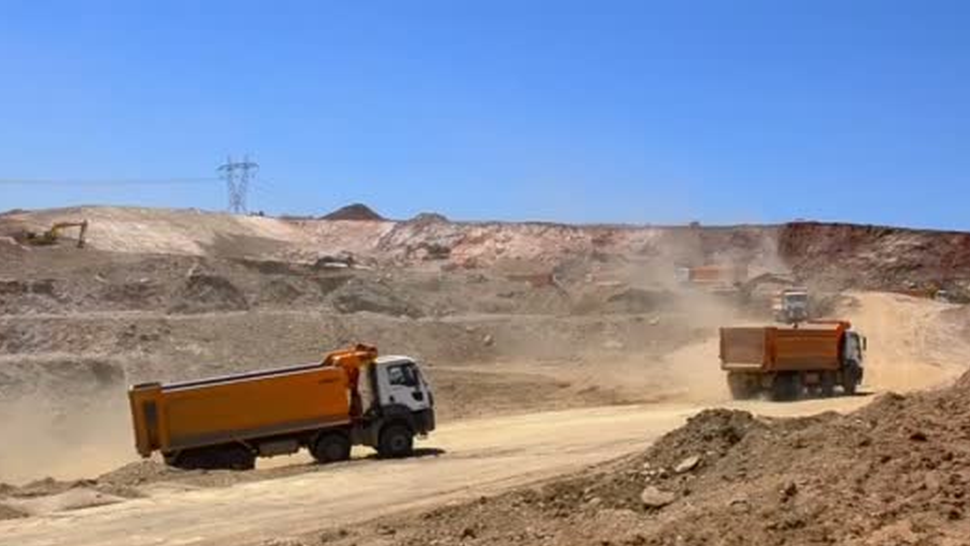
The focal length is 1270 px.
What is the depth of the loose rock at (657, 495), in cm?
1183.2
